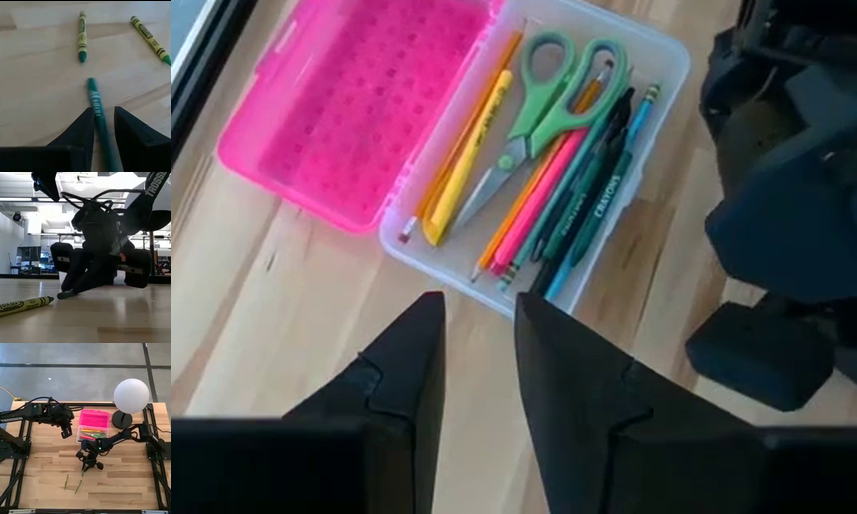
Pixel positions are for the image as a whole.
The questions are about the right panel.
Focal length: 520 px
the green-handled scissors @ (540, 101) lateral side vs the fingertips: Right
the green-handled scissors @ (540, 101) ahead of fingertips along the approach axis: 10.9 in
